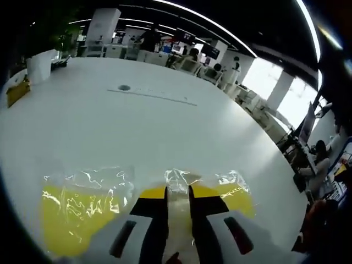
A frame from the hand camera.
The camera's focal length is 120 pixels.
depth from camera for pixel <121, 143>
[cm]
17cm
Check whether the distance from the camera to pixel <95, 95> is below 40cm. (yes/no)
Yes
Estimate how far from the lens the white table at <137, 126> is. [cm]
21cm
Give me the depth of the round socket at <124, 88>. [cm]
32cm
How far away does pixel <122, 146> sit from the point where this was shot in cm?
17cm
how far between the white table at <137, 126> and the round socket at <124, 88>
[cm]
19cm
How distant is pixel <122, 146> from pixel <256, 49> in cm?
594cm
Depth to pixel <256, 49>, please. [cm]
326cm
